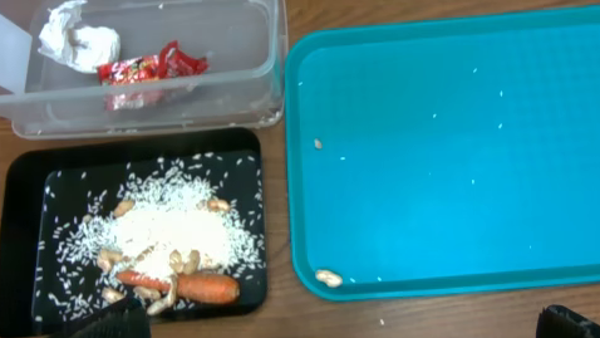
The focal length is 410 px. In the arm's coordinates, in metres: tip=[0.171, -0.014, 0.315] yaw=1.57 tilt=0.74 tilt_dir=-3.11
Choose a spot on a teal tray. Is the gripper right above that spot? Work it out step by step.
Teal tray: pixel (497, 176)
Spot straight below the gripper: (352, 301)
Gap right in the image: about 0.153 m
Gap up in the image: about 0.128 m
Image right, in the arm's axes = (cos(yaw), sin(yaw)) = (cos(1.57), sin(1.57)) = (0.001, 1.000)
Image up, in the arm's axes = (-sin(yaw), cos(yaw)) = (-1.000, 0.001)
Move = gap right * image right + gap up * image up = 0.153 * (0.001, 1.000) + 0.128 * (-1.000, 0.001) = (-0.128, 0.153) m
Goal = tip + move = (0.171, -0.014) + (-0.128, 0.153) = (0.043, 0.139) m
Length of the move = sqrt((-0.128)^2 + 0.153^2) = 0.199 m
Lined up (within 0.02 m)? 0.199 >= 0.02, so no
